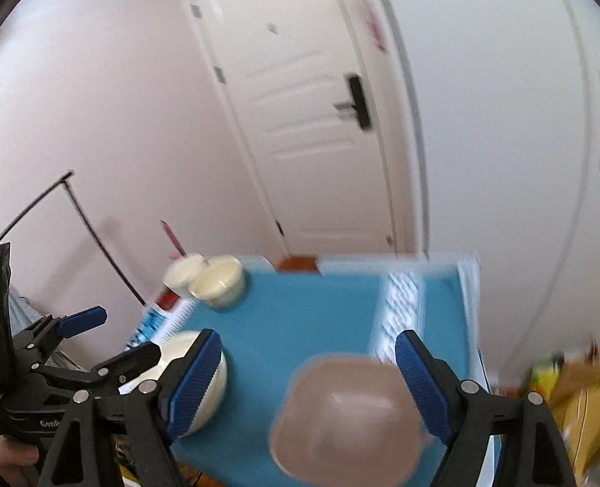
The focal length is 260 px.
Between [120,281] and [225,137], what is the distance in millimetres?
982

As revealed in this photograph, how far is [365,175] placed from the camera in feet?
4.250

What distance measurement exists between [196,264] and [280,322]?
0.920 feet

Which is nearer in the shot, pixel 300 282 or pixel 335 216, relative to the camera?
pixel 300 282

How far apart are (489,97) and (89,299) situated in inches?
50.73

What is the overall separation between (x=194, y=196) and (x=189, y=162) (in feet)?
0.584

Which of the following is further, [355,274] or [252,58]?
[252,58]

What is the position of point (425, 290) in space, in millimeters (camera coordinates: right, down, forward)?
(206, 74, 384)

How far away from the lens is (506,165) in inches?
13.67

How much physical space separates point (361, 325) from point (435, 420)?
32.3cm

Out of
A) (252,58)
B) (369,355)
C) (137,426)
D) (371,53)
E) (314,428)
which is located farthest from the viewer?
(252,58)

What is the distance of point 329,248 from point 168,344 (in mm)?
1379

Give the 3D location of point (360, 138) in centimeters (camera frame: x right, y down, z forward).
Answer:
(29.5, -53.1, 119.4)

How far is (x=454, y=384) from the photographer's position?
0.065 metres

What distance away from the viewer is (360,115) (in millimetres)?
1122

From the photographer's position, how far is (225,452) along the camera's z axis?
0.244 meters

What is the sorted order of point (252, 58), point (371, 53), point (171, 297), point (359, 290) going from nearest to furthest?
point (359, 290), point (171, 297), point (371, 53), point (252, 58)

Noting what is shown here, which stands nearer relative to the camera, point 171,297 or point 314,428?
point 314,428

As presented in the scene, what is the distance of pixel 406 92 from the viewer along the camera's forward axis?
0.369m

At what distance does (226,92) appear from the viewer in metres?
1.310

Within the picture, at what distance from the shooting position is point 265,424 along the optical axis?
0.273m

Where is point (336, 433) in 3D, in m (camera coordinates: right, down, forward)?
(0.042, 0.223, 0.244)

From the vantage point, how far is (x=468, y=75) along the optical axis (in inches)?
11.62
